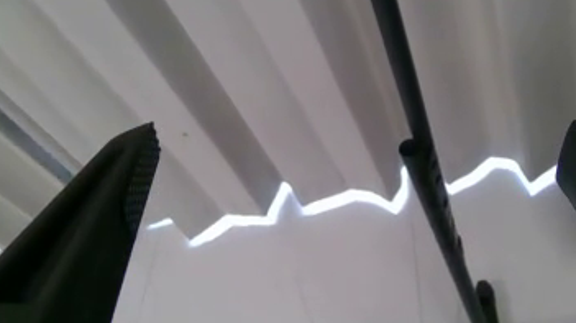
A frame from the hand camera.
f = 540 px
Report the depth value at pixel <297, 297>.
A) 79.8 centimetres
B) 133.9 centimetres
B
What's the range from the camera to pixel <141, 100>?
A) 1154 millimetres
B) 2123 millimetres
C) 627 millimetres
A
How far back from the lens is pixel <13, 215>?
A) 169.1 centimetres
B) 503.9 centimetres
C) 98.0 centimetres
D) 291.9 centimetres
A
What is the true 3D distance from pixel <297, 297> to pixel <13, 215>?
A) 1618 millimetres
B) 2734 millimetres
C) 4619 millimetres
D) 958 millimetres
D
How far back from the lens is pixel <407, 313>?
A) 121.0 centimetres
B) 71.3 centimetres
A
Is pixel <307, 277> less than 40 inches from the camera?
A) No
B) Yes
A
